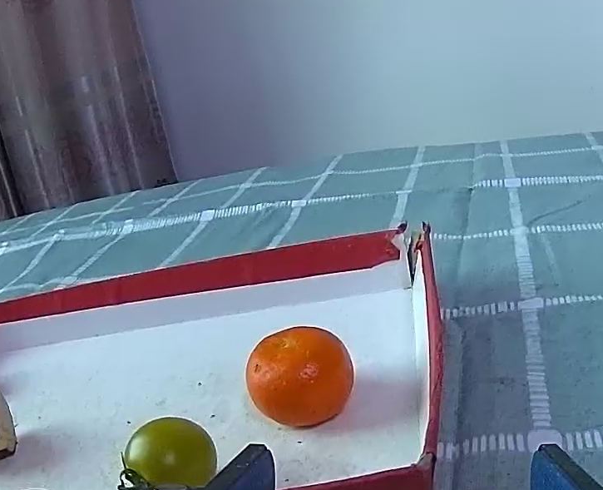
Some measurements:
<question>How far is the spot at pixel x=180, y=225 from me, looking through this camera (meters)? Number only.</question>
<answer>0.576</answer>
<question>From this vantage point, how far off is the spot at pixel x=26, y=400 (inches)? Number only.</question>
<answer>12.8</answer>
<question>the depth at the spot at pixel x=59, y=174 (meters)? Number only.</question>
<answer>1.203</answer>
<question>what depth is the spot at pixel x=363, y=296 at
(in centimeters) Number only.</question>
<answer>34.4</answer>
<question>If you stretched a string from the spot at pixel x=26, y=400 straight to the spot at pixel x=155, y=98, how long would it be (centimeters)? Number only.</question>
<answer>124.6</answer>
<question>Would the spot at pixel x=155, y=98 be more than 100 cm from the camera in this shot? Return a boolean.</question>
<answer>true</answer>
